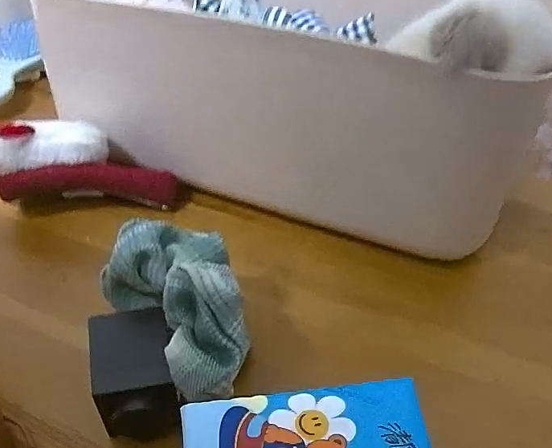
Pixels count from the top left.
Operator: Which is the far one, pixel 215,433 or pixel 478,10? Use a full sentence.
Robot: Between pixel 215,433 and pixel 478,10, the object deeper in the scene is pixel 478,10.
Operator: How far away from the viewer does pixel 274,377 sit? Use a full sentence.
Robot: Pixel 274,377 is at a depth of 24.9cm.
Operator: What distance separates pixel 386,284 from the camera? Use a full sentence.
Robot: The camera sees pixel 386,284 at a depth of 29.2cm.
Operator: Determine whether pixel 120,26 is positioned farther from the camera than pixel 126,328. Answer yes or no.
Robot: Yes
Operator: Depth estimate for pixel 549,186, please. Use a full sentence.
Robot: By my estimate, pixel 549,186 is 36.7cm from the camera.
Operator: Can you measure pixel 549,186 to pixel 386,284? Use a full sentence.
Robot: The straight-line distance between pixel 549,186 and pixel 386,284 is 15.7cm.
